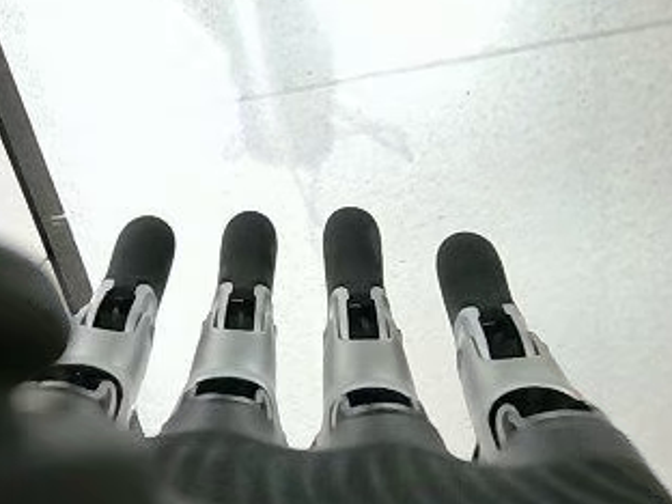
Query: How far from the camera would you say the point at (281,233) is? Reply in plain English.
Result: Estimated at 25.9 inches.
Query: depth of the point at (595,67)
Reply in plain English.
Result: 22.4 inches, roughly.
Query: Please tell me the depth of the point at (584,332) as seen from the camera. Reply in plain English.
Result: Roughly 27.2 inches from the viewpoint.
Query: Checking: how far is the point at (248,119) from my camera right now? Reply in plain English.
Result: It's 23.8 inches away.
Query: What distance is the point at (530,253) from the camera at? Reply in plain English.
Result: Approximately 25.8 inches.
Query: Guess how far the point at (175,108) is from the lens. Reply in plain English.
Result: It's roughly 23.6 inches from the lens.
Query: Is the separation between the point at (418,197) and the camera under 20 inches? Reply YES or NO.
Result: NO
